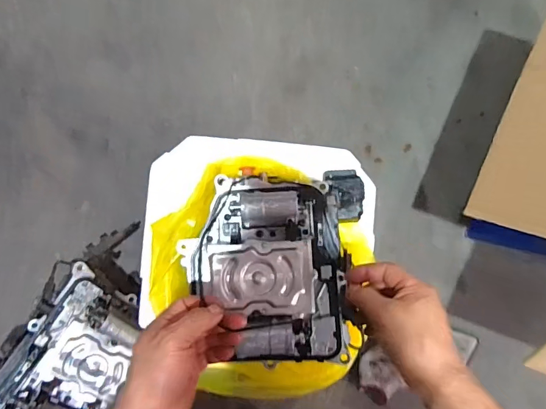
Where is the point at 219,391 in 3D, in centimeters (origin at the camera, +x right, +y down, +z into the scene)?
(-7.3, 25.4, 56.6)

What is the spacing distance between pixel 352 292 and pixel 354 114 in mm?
453

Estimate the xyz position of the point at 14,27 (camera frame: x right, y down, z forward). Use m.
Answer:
(-0.474, -0.326, 0.764)

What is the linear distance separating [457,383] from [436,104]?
58.0 cm

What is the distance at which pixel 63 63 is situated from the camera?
76.2 centimetres

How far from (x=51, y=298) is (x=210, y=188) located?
0.31 m

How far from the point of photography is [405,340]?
353 millimetres

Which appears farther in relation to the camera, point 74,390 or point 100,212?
point 100,212

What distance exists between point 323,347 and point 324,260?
0.351ft

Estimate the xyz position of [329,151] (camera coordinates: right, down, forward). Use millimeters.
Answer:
(84, -80, 621)

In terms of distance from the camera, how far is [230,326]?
0.40 m

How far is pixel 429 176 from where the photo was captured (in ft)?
2.56

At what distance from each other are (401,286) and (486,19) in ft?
2.09

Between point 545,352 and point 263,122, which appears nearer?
point 545,352

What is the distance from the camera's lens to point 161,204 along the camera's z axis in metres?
0.61

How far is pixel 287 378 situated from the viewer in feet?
1.90

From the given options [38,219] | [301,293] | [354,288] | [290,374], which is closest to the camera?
[354,288]

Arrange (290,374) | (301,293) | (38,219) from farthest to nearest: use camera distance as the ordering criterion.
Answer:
(38,219) → (290,374) → (301,293)

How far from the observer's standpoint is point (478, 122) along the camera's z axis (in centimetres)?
78.0

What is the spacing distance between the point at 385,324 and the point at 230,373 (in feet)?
0.98

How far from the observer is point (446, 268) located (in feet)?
2.60

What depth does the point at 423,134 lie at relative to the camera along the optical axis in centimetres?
78.0

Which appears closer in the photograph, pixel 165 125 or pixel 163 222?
pixel 163 222
